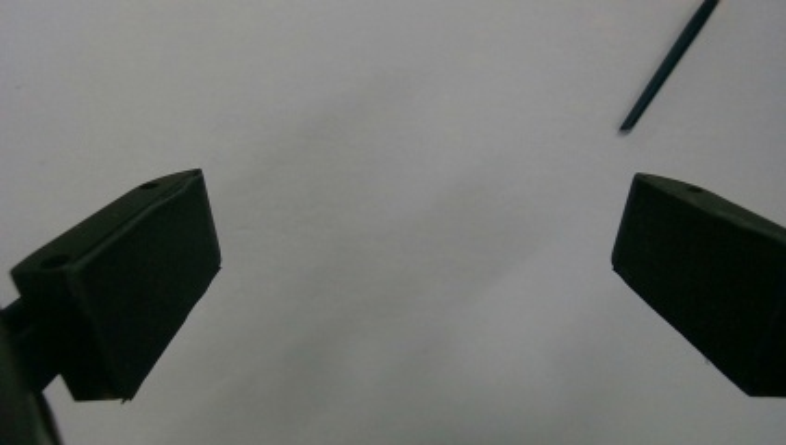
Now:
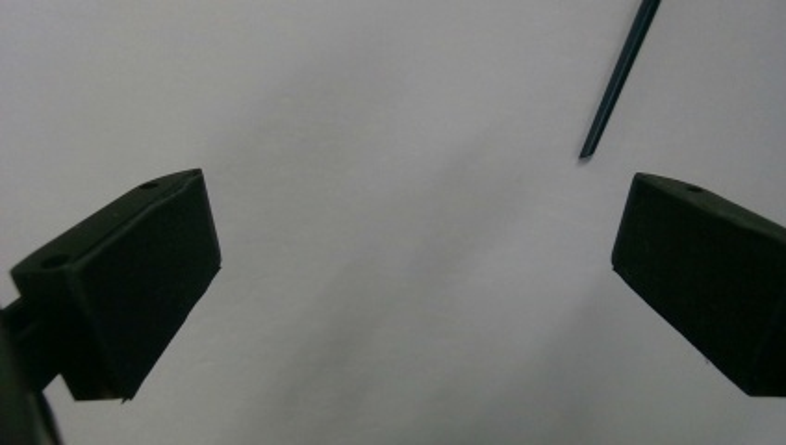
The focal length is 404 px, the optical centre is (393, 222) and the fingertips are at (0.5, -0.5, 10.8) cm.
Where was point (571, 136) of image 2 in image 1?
[615, 110]
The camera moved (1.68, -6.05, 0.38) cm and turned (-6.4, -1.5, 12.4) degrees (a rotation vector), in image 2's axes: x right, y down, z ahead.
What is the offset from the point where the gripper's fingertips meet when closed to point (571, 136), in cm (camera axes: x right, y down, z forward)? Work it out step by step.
Match in image 1: (615, 110)
Lens distortion: small
Corrected for the turn = (615, 110) rotated by (6.4, 1.5, -12.4) degrees = (603, 8)
Shift in y = 8 - 136 = -128 px
Pixels from centre = 8 - 222 = -214 px
Depth = (focal length * move down - pixels from centre * move ahead) / shift = (404 * (-6.05) - (-214) * 0.38) / (-128) = (-2444.2 - (-81.32)) / (-128) = -2362.88 / (-128) = 18.5 cm
Right of the camera = (x - centre x) * depth / focal length = (571 - 393) * 18.5 / 404 = 8.2 cm
Down from the camera = (y - centre y) * depth / focal length = (136 - 222) * 18.5 / 404 = -3.9 cm
Offset = (right, down, depth) - fingertips = (8.2, -3.9, 18.5) - (0.5, -0.5, 10.8) = (7.7, -3.4, 7.7) cm
Between the fingers? no
